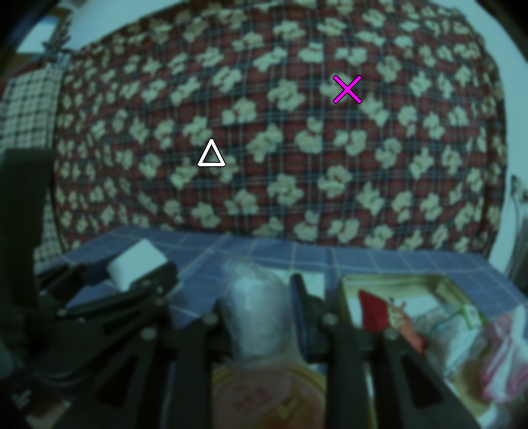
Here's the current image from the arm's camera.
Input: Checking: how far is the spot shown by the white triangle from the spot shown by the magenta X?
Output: Approx. 33 cm.
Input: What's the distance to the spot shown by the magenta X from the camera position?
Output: Approx. 35 cm.
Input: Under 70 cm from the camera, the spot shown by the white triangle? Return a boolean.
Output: True
